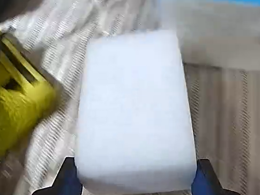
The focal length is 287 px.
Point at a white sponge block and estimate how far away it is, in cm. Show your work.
Position in the image: (136, 111)
Edges: (76, 118), (190, 108)
Apparent size = sqrt((190 - 76)**2 + (118 - 108)**2) = 114 px
True size ~ 4.9 cm
Distance from the camera = focal length * true size / apparent size = 287 * 4.9 / 114 = 12.3 cm
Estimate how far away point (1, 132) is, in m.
0.16
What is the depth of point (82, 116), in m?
0.12
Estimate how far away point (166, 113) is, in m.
0.12
